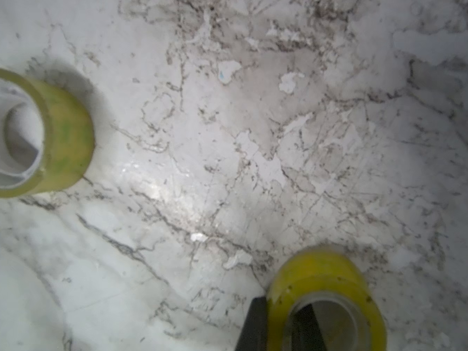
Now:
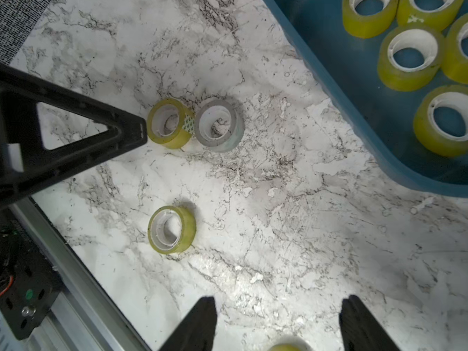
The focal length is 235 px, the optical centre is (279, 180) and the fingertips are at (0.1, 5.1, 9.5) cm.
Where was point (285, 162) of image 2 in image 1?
[329, 13]
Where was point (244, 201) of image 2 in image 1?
[219, 93]
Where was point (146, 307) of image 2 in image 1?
out of view
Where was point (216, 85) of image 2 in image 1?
out of view
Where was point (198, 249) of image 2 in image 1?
[101, 189]
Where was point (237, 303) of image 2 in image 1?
[194, 304]
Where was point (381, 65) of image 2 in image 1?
out of view
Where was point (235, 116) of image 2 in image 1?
out of view
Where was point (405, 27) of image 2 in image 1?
out of view
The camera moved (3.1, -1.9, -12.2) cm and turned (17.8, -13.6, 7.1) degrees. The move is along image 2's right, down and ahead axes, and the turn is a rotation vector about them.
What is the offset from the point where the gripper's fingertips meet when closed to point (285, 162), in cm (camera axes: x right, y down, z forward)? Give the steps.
Same point in image 1: (329, 13)
Lens distortion: small
With the camera's turn undone = (329, 13) rotated by (-17.8, 13.6, -7.1) degrees = (363, 91)
Parallax in x = 363 - 285 = 78 px
Pixels from centre = 363 - 279 = 84 px
Depth = (focal length × move right - pixels from centre × move ahead) / parallax = (235 × 3.1 - 84 × (-12.2)) / 78 = (728.5 - (-1024.8)) / 78 = 1753.3 / 78 = 22.5 cm
Right of the camera ≈ 0.6 cm
Down from the camera ≈ -1.5 cm
Offset = (right, down, depth) - fingertips = (0.6, -1.5, 22.5) - (0.1, 5.1, 9.5) = (0.5, -6.6, 13.0) cm
Between the fingers? no
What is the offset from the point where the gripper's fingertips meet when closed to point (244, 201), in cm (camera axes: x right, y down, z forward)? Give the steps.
Same point in image 1: (219, 93)
Lens distortion: small
With the camera's turn undone = (219, 93) rotated by (-17.8, 13.6, -7.1) degrees = (273, 175)
Parallax in x = 273 - 244 = 29 px
Pixels from centre = 273 - 279 = -6 px
Depth = (focal length × move right - pixels from centre × move ahead) / parallax = (235 × 3.1 - (-6) × (-12.2)) / 29 = (728.5 - 73.2) / 29 = 655.3 / 29 = 22.6 cm
Right of the camera = (x - centre x) × depth / focal length = (244 - 279) × 22.6 / 235 = -3.4 cm
Down from the camera = (y - centre y) × depth / focal length = (201 - 180) × 22.6 / 235 = 2.0 cm
Offset = (right, down, depth) - fingertips = (-3.4, 2.0, 22.6) - (0.1, 5.1, 9.5) = (-3.5, -3.1, 13.1) cm
Between the fingers? no
